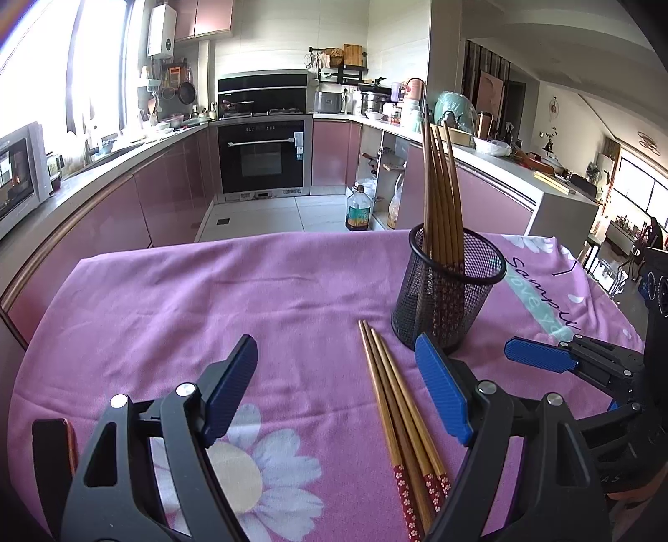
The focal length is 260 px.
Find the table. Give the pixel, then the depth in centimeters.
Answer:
[175,300], 24.8 centimeters

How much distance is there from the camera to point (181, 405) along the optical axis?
0.062 metres

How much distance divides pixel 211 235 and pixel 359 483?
6.436 feet

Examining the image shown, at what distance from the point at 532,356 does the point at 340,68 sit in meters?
2.995

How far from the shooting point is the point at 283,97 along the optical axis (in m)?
2.128

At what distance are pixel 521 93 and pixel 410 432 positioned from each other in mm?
4983

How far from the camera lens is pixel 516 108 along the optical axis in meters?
2.826

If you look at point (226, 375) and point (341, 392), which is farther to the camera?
point (341, 392)

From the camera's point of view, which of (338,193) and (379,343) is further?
(338,193)

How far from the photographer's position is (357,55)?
2045mm

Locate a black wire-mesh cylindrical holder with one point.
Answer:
[449,292]

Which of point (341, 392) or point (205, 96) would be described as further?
point (205, 96)

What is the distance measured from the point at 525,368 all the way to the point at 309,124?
2320mm

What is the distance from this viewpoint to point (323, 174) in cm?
235.3

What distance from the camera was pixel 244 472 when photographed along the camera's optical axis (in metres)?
0.128

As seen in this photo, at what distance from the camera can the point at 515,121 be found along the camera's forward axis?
2970 mm

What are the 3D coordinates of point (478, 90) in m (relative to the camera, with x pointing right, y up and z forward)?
(2.022, 2.552, 2.555)

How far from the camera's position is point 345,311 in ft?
0.867

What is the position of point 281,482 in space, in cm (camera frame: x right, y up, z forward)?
(-3.7, -14.5, 12.7)
